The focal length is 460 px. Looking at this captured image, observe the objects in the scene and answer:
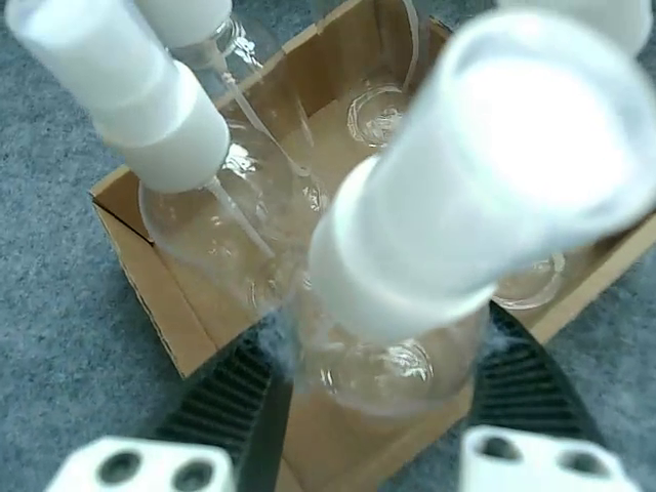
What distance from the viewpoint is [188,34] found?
4.66 inches

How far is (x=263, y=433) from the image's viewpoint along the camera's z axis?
0.094 m

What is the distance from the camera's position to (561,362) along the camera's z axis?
166 mm

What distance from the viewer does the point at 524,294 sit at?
0.549 feet

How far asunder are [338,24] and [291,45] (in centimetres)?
2.2

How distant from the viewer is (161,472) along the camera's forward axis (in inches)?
2.85

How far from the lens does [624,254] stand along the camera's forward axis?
13.3cm

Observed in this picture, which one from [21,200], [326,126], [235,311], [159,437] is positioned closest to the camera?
[159,437]

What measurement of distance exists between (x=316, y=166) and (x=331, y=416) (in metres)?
0.113

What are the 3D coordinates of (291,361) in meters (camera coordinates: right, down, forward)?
(-0.008, 0.027, 0.109)

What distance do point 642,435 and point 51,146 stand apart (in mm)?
312

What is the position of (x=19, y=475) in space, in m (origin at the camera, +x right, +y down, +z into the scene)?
(-0.127, 0.095, 0.190)

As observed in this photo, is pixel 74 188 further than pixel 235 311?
Yes

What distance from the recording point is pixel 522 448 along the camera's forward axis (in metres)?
0.074

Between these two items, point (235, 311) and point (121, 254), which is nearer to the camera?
point (121, 254)

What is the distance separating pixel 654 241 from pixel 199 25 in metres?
0.139

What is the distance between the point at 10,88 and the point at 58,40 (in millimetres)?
290

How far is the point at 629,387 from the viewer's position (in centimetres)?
15.8

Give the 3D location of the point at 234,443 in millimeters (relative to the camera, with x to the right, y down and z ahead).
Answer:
(-17, 36, 85)

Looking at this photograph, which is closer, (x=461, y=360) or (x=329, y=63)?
(x=461, y=360)

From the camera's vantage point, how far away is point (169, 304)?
0.592 feet

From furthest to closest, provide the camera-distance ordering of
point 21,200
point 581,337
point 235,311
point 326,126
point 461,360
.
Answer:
1. point 21,200
2. point 326,126
3. point 235,311
4. point 581,337
5. point 461,360

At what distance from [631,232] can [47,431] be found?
0.232 m
